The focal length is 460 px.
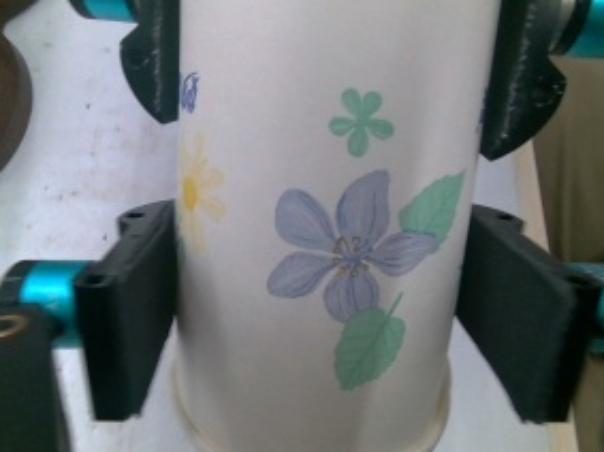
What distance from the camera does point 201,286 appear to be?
78 mm

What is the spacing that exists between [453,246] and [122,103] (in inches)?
7.66

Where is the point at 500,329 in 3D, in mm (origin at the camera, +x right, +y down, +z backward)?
(34, 18, -81)

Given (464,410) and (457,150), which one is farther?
(464,410)

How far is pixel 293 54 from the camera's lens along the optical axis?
63mm

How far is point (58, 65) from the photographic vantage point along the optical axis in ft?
0.753

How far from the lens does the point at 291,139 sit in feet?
0.215

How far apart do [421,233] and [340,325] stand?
0.019 m

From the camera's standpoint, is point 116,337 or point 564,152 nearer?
point 116,337

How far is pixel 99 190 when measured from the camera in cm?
21.1

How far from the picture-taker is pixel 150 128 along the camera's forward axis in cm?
21.8

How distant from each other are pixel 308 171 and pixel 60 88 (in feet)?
0.689

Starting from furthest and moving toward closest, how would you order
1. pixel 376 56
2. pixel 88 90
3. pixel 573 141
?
1. pixel 573 141
2. pixel 88 90
3. pixel 376 56

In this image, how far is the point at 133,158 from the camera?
0.704 feet

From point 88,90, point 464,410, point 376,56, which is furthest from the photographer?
point 88,90

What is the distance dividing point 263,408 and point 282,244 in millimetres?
30

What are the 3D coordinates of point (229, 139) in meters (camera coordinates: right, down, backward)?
(-0.011, -0.013, -0.068)

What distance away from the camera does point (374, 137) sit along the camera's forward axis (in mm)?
66

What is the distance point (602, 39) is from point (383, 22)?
40mm

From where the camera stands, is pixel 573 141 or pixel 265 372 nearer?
pixel 265 372

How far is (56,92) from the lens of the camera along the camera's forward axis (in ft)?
0.739

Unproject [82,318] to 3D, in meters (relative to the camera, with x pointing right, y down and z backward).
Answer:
(-0.032, 0.013, -0.065)
